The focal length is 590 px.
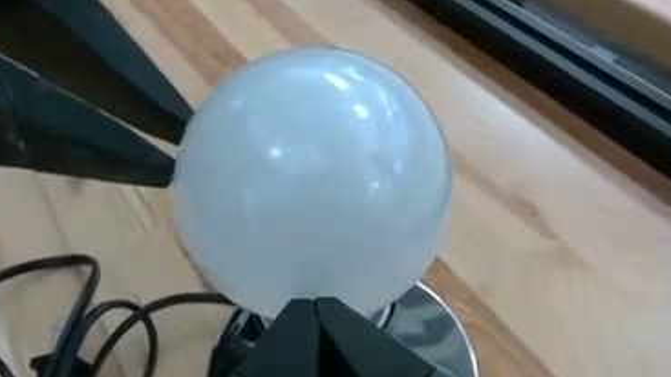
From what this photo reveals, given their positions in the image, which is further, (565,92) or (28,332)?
(565,92)

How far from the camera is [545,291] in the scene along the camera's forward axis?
24.5cm

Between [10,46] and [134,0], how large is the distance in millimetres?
287

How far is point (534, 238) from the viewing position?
0.262 metres

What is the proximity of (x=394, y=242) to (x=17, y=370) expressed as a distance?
206 millimetres

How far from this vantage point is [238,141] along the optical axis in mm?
115

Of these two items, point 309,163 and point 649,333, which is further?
point 649,333

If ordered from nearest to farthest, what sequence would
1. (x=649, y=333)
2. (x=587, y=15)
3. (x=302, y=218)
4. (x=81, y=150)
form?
(x=302, y=218) → (x=81, y=150) → (x=649, y=333) → (x=587, y=15)

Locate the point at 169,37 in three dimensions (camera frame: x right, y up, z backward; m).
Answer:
(-0.109, 0.098, -0.385)

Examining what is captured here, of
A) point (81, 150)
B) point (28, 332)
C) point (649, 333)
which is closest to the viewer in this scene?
point (81, 150)

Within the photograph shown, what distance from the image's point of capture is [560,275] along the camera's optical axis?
250mm

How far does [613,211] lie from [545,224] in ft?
0.095

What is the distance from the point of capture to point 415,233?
0.119m

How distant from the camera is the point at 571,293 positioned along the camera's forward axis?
0.800 feet

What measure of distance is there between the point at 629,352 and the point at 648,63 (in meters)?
0.183

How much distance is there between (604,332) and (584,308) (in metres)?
0.011

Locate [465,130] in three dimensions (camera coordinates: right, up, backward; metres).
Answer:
(0.063, 0.028, -0.306)

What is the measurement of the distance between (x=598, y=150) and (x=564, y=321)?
92 millimetres

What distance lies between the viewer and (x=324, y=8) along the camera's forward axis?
0.386m

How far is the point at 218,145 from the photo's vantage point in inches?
4.62

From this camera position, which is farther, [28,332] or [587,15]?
[587,15]

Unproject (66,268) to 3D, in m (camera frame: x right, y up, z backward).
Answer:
(-0.130, -0.038, -0.275)

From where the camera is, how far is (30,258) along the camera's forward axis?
28.0cm
